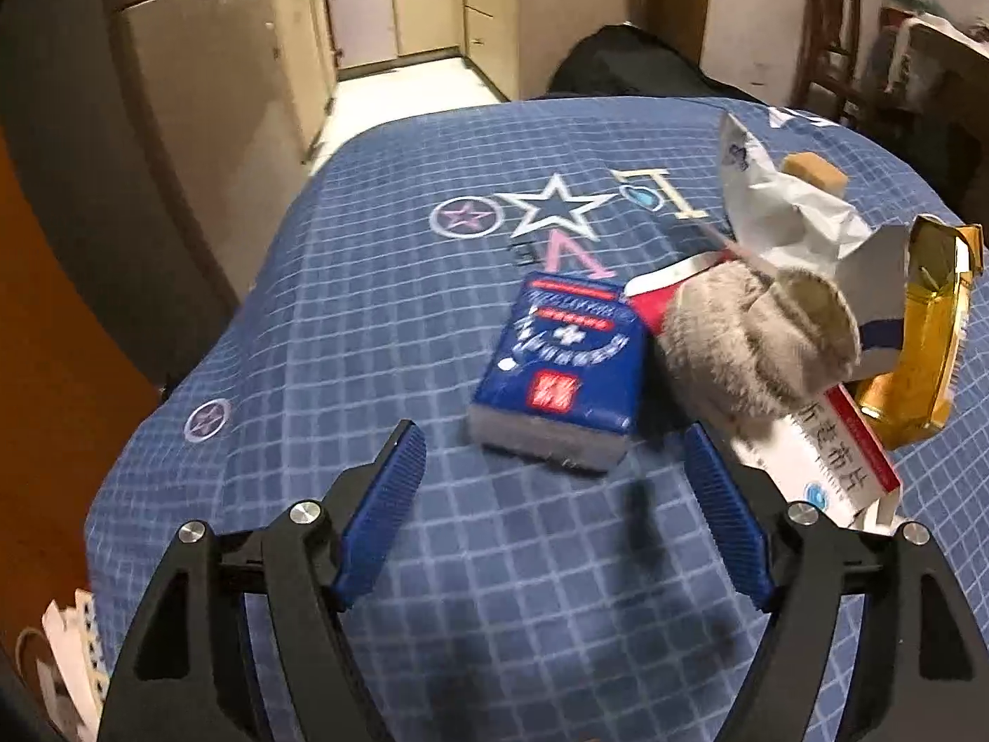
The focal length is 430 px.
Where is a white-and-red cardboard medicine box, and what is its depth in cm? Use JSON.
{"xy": [833, 457], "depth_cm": 14.6}
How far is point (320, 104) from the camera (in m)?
1.628
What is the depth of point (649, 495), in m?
0.150
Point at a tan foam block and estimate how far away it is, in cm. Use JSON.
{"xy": [816, 174], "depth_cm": 27.0}
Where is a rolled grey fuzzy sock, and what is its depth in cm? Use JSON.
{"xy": [755, 349], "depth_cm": 13.8}
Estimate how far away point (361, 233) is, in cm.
25.8
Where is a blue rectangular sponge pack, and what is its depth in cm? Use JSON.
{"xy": [563, 366], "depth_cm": 15.1}
